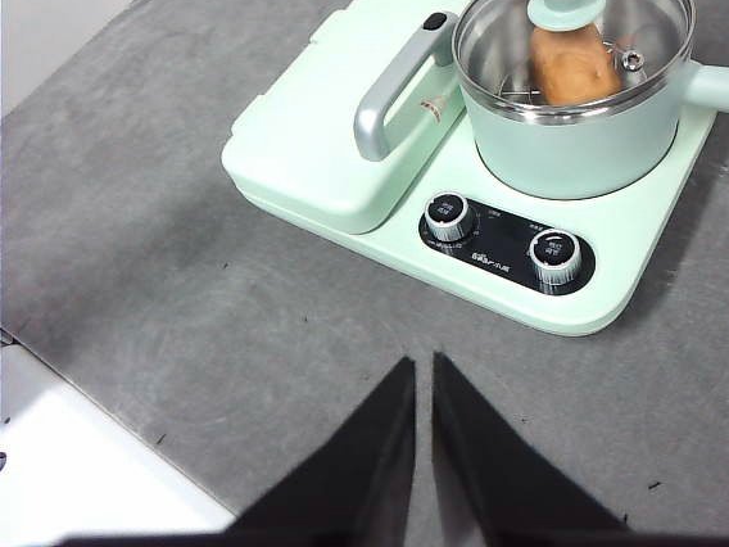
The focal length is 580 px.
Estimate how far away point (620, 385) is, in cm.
39.3
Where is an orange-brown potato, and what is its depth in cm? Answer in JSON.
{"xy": [574, 67], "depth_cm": 38.0}
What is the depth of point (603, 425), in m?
0.382
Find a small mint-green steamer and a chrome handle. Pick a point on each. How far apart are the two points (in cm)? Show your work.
Small mint-green steamer: at (576, 143), depth ~ 36.8 cm
Chrome handle: at (392, 90), depth ~ 42.7 cm
Difference in the image plane ~ 13.0 cm
Depth difference = 42.7 - 36.8 = 5.9 cm
Distance = sqrt(difference in the image plane**2 + depth difference**2) = sqrt(13.0**2 + 5.9**2) = 14.3 cm
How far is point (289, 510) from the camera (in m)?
0.070
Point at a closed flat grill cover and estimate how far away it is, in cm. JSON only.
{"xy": [334, 125], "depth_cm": 47.4}
